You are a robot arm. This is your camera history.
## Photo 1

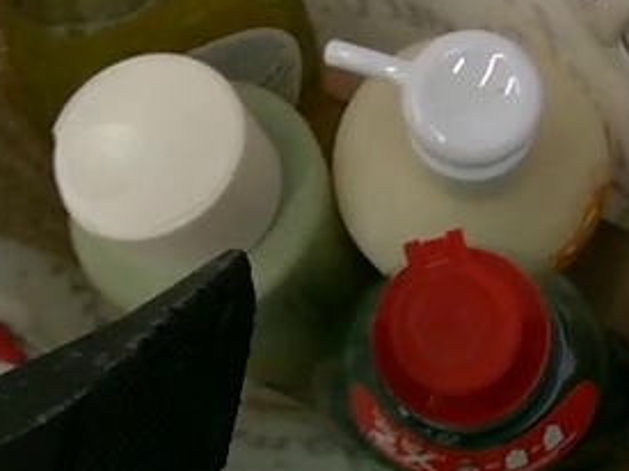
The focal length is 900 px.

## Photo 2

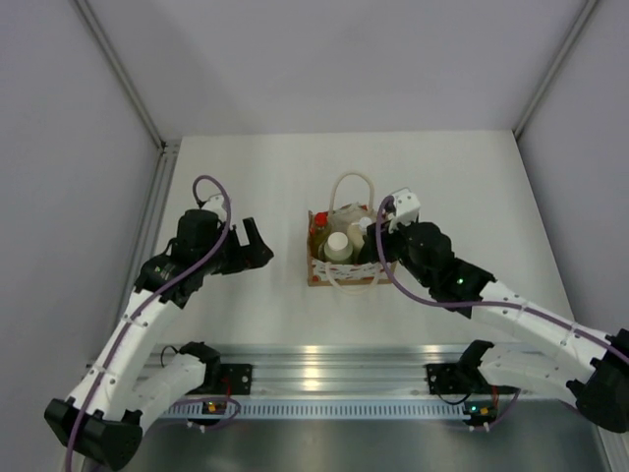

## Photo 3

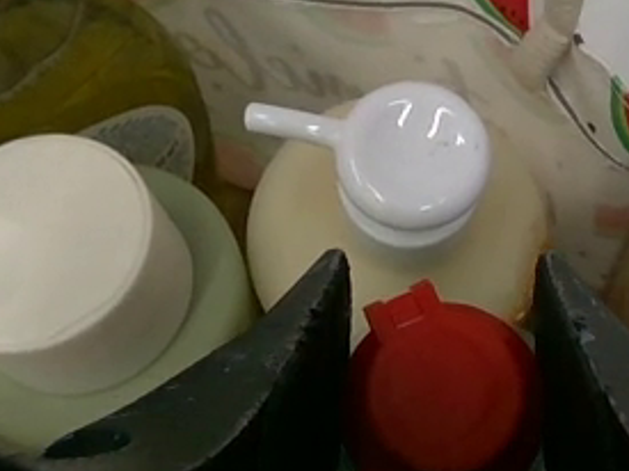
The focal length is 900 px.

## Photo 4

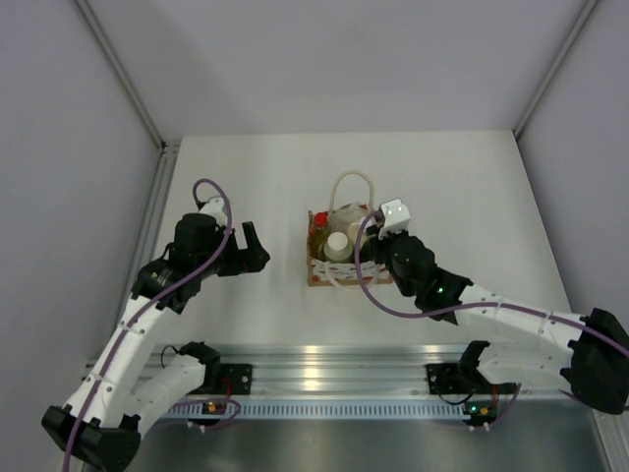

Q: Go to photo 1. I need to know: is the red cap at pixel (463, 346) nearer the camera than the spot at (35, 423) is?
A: no
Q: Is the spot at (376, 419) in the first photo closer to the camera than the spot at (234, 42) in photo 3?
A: yes
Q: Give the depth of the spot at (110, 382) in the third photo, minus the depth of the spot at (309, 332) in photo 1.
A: -65 mm
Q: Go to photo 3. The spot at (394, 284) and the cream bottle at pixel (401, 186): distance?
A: 41 mm
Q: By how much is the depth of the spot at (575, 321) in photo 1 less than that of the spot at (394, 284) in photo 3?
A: 32 mm
